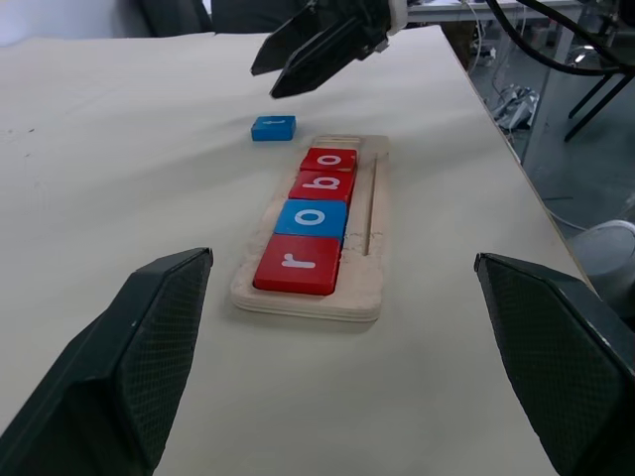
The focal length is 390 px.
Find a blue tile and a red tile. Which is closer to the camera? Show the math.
Blue tile: pixel (303, 217), depth ≈ 17.3 cm
Red tile: pixel (296, 263), depth ≈ 14.8 cm
Compare the depths: 14.8 < 17.3
Answer: red tile
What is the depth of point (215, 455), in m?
0.092
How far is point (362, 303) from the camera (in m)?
0.137
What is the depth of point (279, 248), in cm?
15.5
